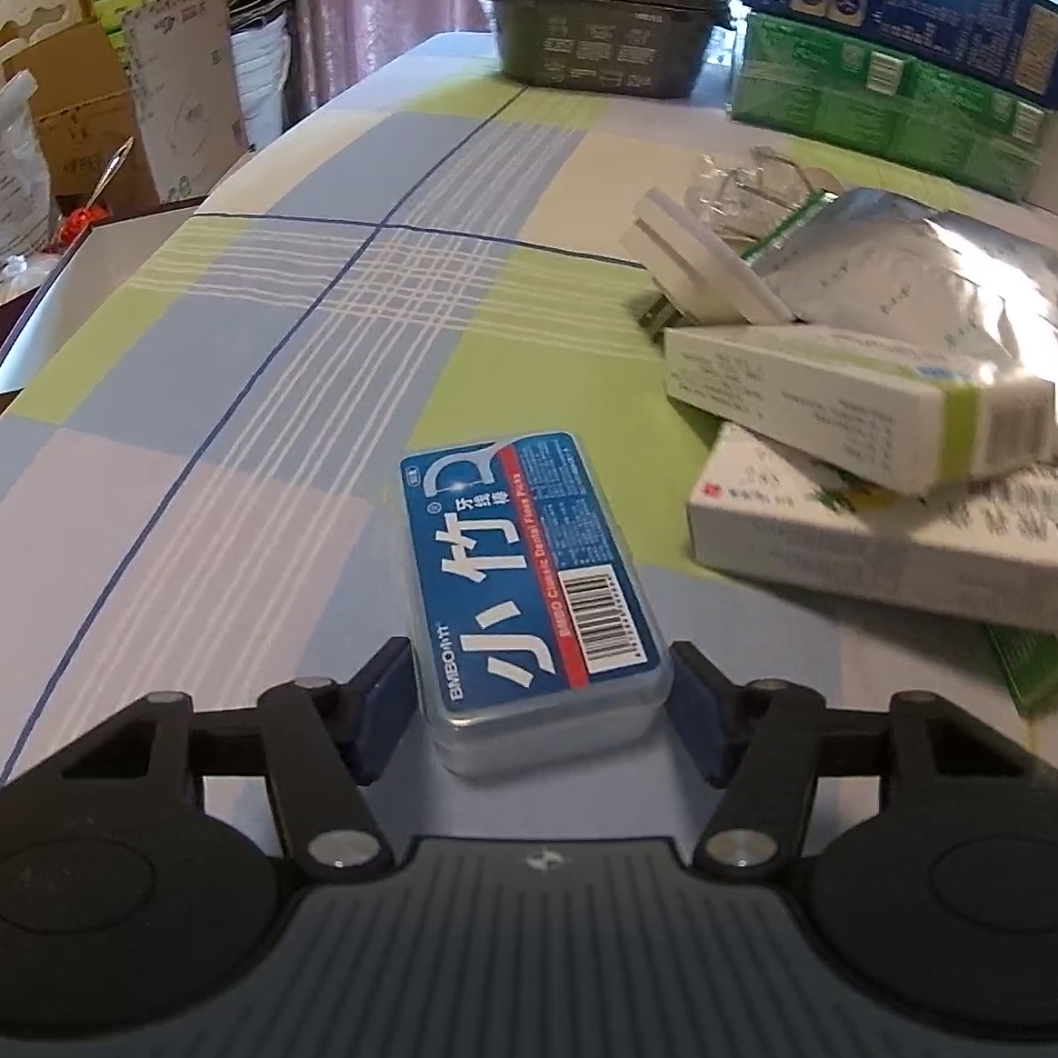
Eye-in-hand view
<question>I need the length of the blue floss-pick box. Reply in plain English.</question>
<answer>Lengthwise, the blue floss-pick box comes in at around 0.082 m.</answer>
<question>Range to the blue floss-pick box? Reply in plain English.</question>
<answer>From the lens, the blue floss-pick box is about 0.147 m away.</answer>
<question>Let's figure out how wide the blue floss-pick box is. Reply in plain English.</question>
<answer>From the image, the width of the blue floss-pick box is estimated at 0.049 m.</answer>
